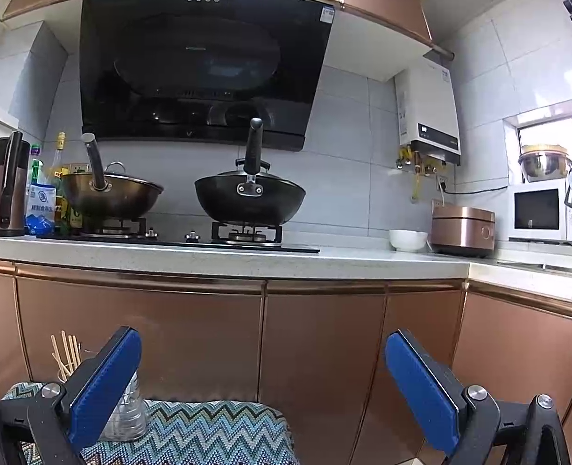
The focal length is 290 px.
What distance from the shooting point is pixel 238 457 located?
0.367m

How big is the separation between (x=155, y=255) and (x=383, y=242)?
3.495 ft

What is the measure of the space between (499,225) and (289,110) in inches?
43.73

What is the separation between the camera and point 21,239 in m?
0.433

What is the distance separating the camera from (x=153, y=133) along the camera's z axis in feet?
3.193

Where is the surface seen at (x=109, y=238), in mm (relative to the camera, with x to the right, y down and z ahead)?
(-485, 12, 686)

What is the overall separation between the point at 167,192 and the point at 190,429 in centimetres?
86.9

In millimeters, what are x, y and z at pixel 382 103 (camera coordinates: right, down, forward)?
(493, -650, 1296)

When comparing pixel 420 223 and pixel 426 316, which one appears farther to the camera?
pixel 420 223

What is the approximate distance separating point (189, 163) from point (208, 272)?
2.253 ft

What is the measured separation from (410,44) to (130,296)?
1.301 m

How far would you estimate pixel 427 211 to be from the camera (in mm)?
1372

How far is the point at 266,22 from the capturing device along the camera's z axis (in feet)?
2.542

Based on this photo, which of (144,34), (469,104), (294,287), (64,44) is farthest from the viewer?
(469,104)

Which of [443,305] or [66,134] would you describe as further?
[66,134]

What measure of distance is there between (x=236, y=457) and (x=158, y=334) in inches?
11.19

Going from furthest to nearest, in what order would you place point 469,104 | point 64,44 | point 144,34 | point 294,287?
point 469,104 > point 64,44 > point 144,34 > point 294,287

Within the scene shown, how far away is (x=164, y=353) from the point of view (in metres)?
0.515

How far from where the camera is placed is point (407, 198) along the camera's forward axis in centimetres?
133.7

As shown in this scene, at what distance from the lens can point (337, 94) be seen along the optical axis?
1234mm

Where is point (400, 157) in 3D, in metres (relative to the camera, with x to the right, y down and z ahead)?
(0.563, -0.369, 1.303)

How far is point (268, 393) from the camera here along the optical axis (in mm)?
576
